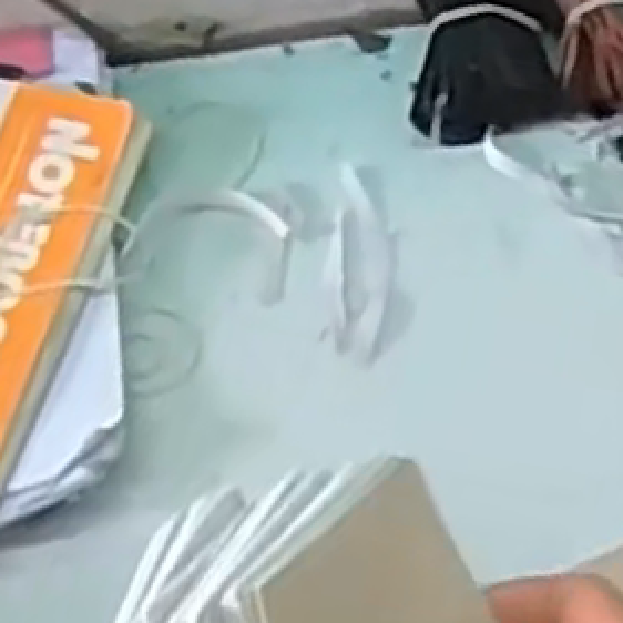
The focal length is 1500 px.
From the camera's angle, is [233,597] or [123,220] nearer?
[233,597]

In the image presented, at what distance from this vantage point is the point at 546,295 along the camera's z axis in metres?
0.626

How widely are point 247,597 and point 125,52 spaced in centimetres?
36.1

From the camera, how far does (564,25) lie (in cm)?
65.1

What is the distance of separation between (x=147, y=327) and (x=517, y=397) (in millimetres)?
158

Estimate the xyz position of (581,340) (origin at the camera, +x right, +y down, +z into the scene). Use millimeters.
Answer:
(112, 12, 618)

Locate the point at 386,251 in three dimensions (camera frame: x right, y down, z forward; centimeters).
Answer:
(3.2, -2.5, 64.2)

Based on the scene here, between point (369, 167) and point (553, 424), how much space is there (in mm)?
141

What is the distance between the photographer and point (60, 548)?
606 mm

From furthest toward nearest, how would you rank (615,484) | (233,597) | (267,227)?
(267,227), (615,484), (233,597)

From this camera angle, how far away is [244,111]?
2.243 feet

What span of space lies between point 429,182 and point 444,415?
105mm

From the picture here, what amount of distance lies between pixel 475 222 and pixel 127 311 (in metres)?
0.151

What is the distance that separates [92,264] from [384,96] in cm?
14.9

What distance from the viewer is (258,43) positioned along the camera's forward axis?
2.321 ft

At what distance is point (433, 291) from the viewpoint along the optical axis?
24.90 inches

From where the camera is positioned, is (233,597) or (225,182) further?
(225,182)

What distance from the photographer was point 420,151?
0.660 meters

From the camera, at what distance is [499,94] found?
0.636 meters

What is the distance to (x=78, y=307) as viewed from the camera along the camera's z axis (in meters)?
0.636

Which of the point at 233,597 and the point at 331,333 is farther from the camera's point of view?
the point at 331,333

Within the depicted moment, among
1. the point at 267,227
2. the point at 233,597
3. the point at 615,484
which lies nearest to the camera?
the point at 233,597

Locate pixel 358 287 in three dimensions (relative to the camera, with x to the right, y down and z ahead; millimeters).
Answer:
(20, -10, 638)
